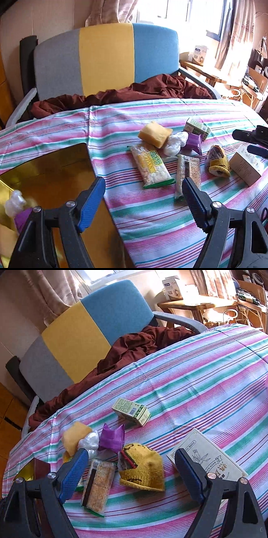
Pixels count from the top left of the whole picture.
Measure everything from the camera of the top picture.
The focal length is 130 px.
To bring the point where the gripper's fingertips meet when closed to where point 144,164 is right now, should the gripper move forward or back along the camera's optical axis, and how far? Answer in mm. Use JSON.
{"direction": "forward", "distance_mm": 104}

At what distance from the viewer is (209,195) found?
19.7 cm

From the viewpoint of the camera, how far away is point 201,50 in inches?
35.52

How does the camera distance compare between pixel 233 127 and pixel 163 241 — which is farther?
pixel 233 127

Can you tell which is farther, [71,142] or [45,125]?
[45,125]

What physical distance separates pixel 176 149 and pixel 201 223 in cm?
19.5

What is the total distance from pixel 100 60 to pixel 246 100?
207.5cm

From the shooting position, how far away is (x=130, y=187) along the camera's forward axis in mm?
215

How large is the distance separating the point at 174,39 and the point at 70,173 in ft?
3.490

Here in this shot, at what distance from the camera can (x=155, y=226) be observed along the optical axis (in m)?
0.162

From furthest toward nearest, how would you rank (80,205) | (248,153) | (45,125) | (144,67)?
(144,67) → (45,125) → (248,153) → (80,205)

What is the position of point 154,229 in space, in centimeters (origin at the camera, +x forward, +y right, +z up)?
(15.8, 3.0, -15.2)

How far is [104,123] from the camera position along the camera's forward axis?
1.139 feet

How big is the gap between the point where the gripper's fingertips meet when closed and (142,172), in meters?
0.098

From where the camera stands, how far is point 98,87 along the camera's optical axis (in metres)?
0.835

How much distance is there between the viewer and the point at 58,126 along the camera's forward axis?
33.5 centimetres

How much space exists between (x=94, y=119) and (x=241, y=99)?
186.3 centimetres

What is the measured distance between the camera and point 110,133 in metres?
0.315

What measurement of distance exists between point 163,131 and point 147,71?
2.401 feet

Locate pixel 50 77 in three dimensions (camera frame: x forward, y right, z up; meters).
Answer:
(0.690, -0.599, 0.410)

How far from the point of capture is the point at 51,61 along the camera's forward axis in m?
0.635

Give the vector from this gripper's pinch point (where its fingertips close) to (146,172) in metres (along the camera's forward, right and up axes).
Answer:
(0.092, 0.012, -0.023)

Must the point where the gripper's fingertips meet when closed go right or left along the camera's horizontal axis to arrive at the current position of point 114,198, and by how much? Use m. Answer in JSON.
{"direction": "left", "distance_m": 0.045}

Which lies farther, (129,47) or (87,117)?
(129,47)

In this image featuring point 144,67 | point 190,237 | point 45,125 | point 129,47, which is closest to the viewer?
point 190,237

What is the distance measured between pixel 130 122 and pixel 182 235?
292 millimetres

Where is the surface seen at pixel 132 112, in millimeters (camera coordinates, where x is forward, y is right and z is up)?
(383, -4, 66)
